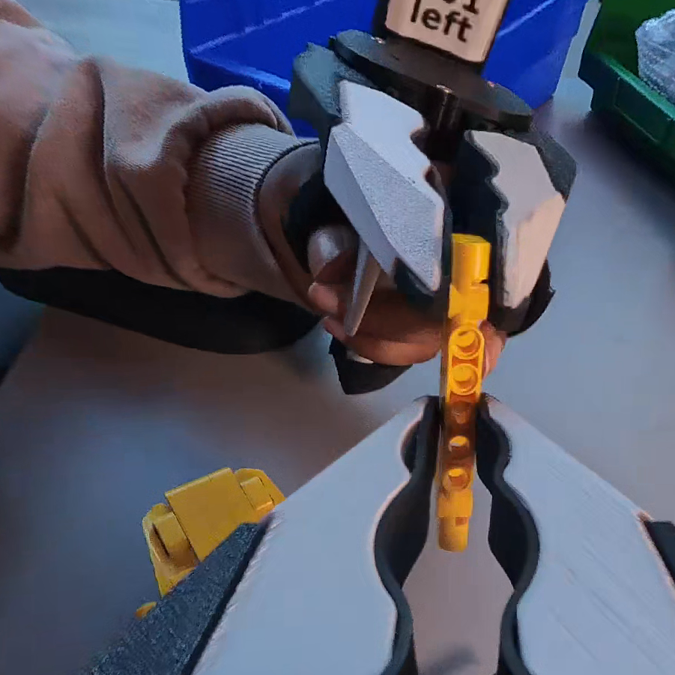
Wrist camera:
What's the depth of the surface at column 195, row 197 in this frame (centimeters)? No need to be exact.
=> Around 31cm.
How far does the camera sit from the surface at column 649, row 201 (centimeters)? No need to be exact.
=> Around 48cm.
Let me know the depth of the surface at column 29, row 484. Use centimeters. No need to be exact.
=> Around 28cm.
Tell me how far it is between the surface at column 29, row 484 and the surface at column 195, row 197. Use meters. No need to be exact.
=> Around 0.14m.
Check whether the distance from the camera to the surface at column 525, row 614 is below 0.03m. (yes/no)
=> No.
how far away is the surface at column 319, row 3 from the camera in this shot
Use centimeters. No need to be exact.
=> Around 60cm.
